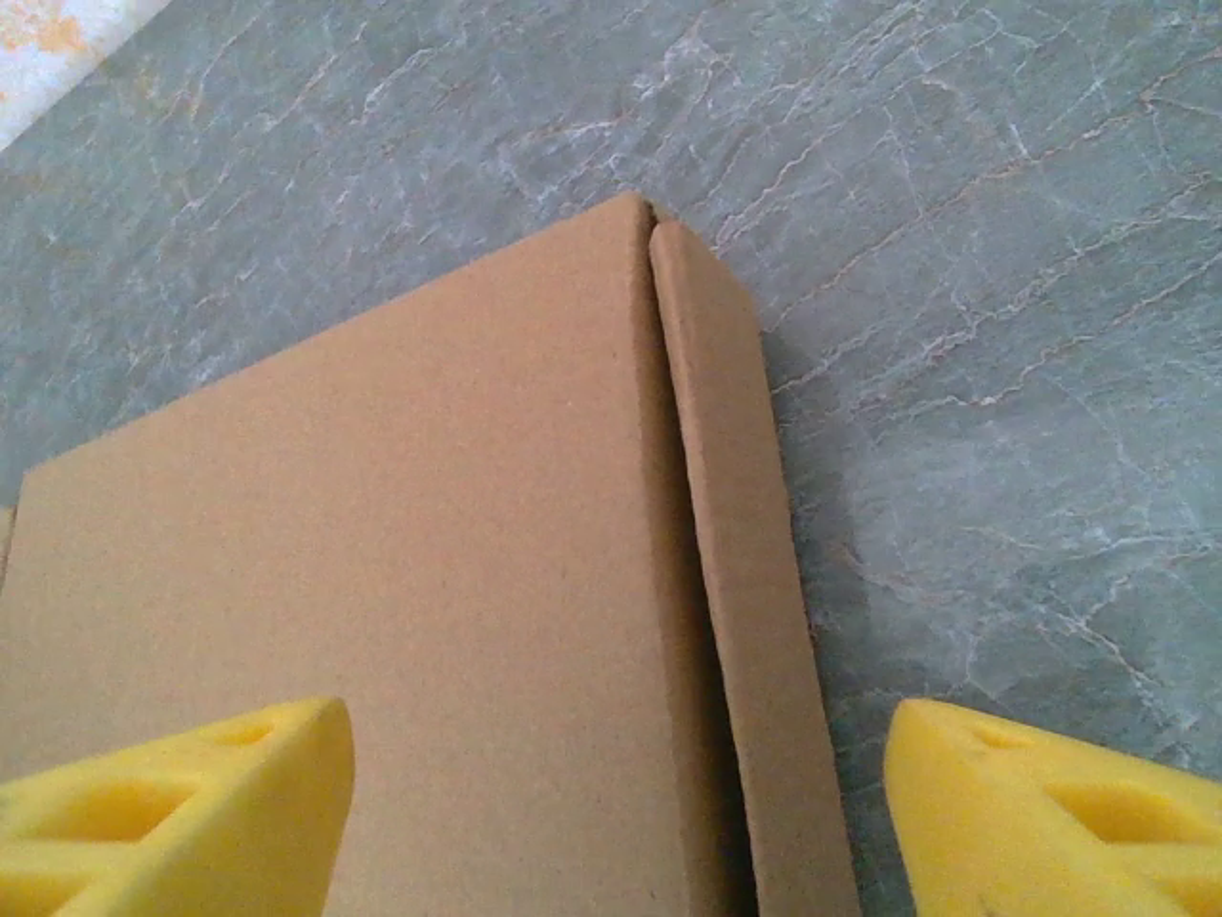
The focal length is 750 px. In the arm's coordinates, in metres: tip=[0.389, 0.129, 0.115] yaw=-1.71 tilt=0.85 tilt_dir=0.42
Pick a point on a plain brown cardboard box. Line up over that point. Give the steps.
Plain brown cardboard box: pixel (443, 516)
Going straight down, the gripper lands at: (769, 700)
Error right in the picture ≈ -0.067 m
Error up in the picture ≈ 0.037 m
Picture right, in the arm's axes = (cos(yaw), sin(yaw)) = (cos(-1.71), sin(-1.71)) = (-0.139, -0.990)
Picture up, in the arm's axes = (-sin(yaw), cos(yaw)) = (0.990, -0.139)
Move = error right * picture right + error up * picture up = -0.067 * (-0.139, -0.990) + 0.037 * (0.990, -0.139) = (0.046, 0.061) m
Target = tip + move = (0.389, 0.129) + (0.046, 0.061) = (0.435, 0.190) m
Length of the move = sqrt(0.046^2 + 0.061^2) = 0.076 m
Lined up before moving (within 0.02 m)? 0.076 >= 0.02, so no
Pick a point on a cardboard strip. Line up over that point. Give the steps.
Cardboard strip: pixel (707, 323)
Going straight down, the gripper lands at: (769, 700)
Error right in the picture ≈ -0.008 m
Error up in the picture ≈ 0.074 m
Picture right, in the arm's axes = (cos(yaw), sin(yaw)) = (cos(-1.71), sin(-1.71)) = (-0.139, -0.990)
Picture up, in the arm's axes = (-sin(yaw), cos(yaw)) = (0.990, -0.139)
Move = error right * picture right + error up * picture up = -0.008 * (-0.139, -0.990) + 0.074 * (0.990, -0.139) = (0.074, -0.002) m
Target = tip + move = (0.389, 0.129) + (0.074, -0.002) = (0.463, 0.127) m
Length of the move = sqrt(0.074^2 + (-0.002)^2) = 0.074 m
Lined up before moving (within 0.02 m)? 0.074 >= 0.02, so no
